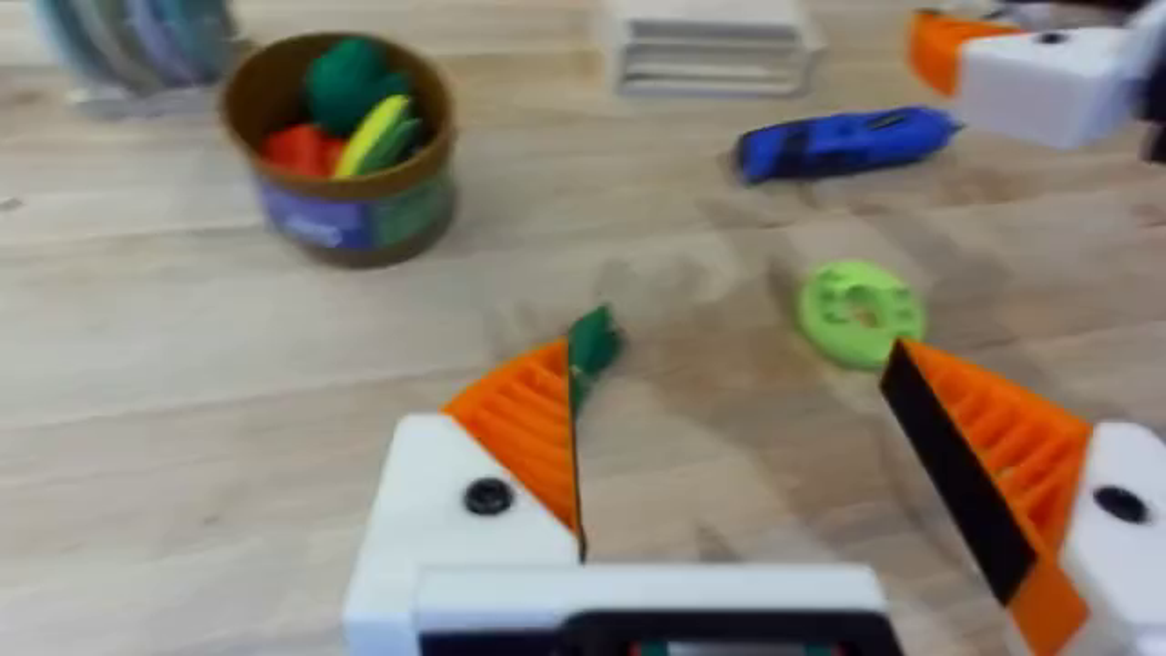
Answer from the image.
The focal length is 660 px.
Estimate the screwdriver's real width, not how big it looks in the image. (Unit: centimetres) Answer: 5.0
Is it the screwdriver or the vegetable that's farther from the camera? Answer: screwdriver
